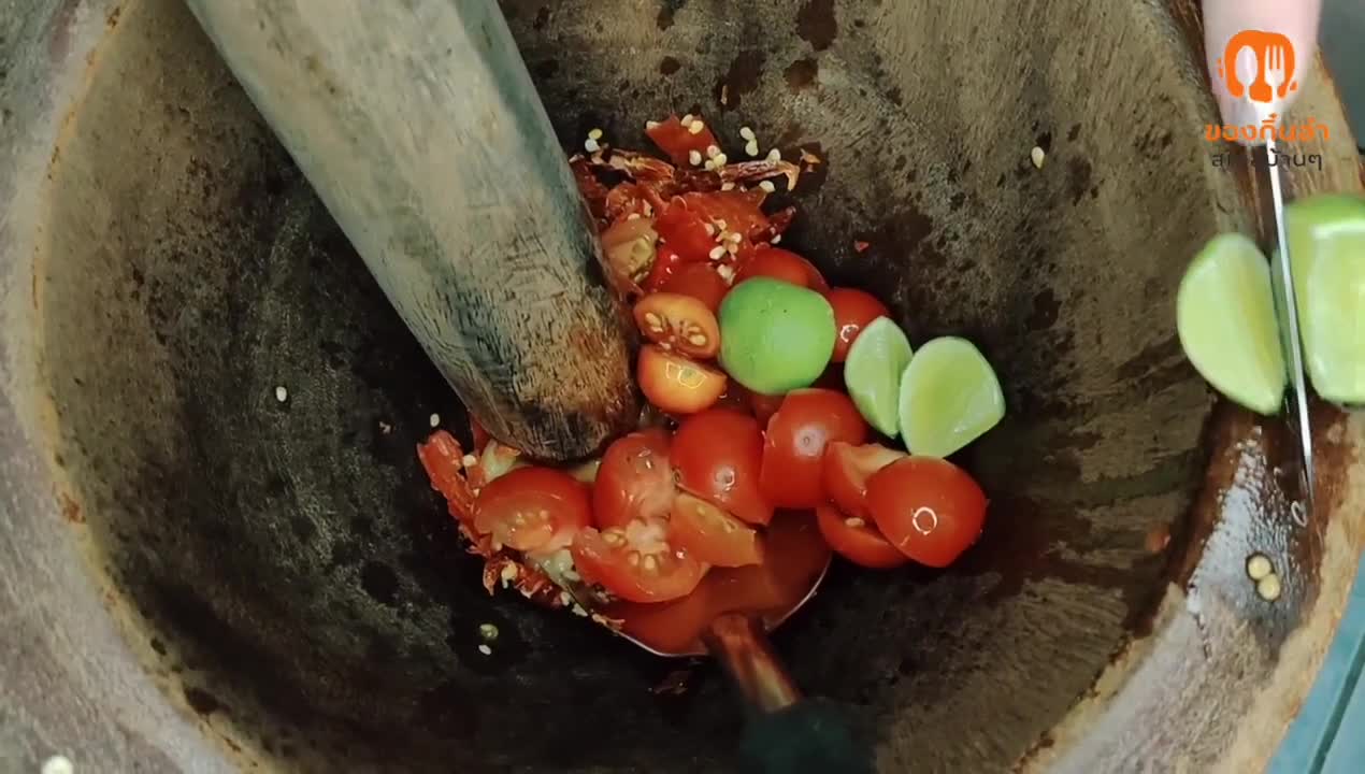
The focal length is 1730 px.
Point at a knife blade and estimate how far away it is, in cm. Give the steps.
Pixel: (1292, 334)
Opposite edges: (1269, 138), (1305, 517)
Span in the image = sqrt((1305 - 1269)**2 + (517 - 138)**2) = 381 px
Real span ~ 8.6 cm
Distance from the camera = focal length * real span / span in the image = 1730 * 8.6 / 381 = 39.0 cm
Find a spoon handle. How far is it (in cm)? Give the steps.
Pixel: (751, 662)
Opposite edges: (717, 617), (785, 706)
Span in the image = sqrt((785 - 717)**2 + (706 - 617)**2) = 112 px
Real span ~ 3.0 cm
Distance from the camera = focal length * real span / span in the image = 1730 * 3.0 / 112 = 46.3 cm
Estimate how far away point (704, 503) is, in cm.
49.8
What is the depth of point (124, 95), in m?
0.42
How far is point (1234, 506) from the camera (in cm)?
38.4
